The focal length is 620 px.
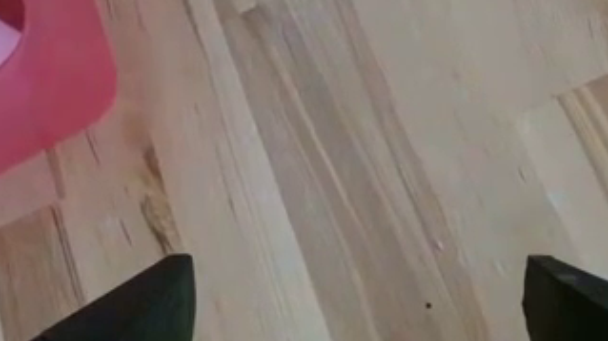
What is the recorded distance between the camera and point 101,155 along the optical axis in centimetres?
26.2

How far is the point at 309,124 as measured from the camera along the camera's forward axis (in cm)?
23.8

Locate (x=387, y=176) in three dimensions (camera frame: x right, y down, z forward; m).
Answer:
(0.031, 0.002, 0.225)

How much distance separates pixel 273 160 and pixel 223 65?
4.8 cm

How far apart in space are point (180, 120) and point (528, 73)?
0.14 m

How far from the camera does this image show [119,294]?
8.7 centimetres

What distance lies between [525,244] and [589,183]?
30 millimetres

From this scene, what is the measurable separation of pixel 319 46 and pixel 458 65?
5.5 centimetres

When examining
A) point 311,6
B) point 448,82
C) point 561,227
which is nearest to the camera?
point 561,227

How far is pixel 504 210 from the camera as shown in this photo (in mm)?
210

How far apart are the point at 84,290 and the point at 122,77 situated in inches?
3.61

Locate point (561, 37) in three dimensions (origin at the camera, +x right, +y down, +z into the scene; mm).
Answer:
(92, -48, 219)

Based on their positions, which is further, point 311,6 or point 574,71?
point 311,6

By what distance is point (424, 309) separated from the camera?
210mm

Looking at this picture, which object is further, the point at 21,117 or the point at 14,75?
the point at 21,117

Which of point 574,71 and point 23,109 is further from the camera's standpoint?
point 23,109

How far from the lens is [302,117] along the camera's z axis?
0.24m

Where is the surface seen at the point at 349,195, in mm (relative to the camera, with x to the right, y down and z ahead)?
(17, 9, 227)

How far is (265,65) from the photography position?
0.820 feet

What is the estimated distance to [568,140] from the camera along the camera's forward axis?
0.688 feet

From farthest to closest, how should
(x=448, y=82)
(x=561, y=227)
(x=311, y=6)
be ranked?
(x=311, y=6) > (x=448, y=82) > (x=561, y=227)

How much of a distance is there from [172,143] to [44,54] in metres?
0.06

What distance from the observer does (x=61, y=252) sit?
0.26m
